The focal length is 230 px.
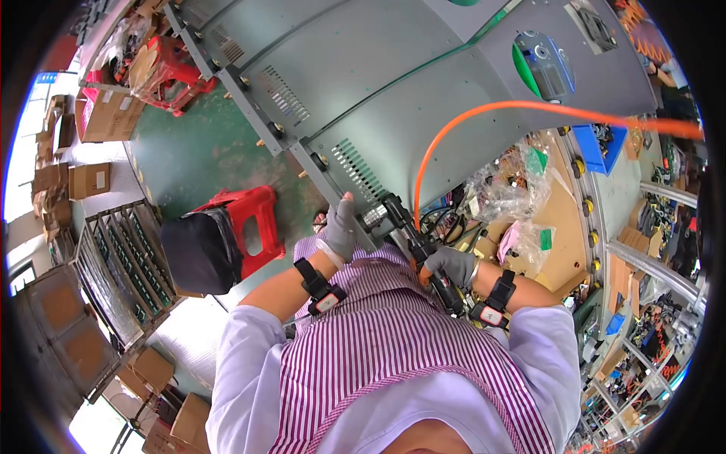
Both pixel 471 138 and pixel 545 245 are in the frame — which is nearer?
pixel 471 138

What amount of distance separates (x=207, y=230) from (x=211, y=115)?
886mm

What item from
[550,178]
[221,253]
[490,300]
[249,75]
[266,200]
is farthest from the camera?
[266,200]

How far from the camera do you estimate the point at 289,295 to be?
328 mm

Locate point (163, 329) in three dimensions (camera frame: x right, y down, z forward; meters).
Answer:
(-1.895, 1.011, 1.430)

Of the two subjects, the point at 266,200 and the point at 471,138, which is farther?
the point at 266,200

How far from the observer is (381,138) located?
0.418 metres

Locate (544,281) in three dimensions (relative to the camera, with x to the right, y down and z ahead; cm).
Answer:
(63.0, 19.6, 59.4)

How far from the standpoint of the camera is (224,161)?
118.0 centimetres

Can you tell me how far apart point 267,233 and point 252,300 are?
0.780m

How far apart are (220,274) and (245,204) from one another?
1.062ft

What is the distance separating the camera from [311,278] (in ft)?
1.135

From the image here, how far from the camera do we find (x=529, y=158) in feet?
1.438

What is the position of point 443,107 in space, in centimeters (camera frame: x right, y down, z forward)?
(16.3, -23.2, 40.2)

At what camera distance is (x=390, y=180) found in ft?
1.429

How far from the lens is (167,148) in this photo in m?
1.069

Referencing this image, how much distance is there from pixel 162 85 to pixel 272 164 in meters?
1.092

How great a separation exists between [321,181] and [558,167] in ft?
2.295

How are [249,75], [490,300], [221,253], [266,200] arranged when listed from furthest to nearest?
[266,200]
[221,253]
[249,75]
[490,300]

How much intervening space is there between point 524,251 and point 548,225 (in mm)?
146

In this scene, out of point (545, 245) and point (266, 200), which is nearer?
point (545, 245)

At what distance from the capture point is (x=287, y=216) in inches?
49.53

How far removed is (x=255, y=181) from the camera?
1181mm
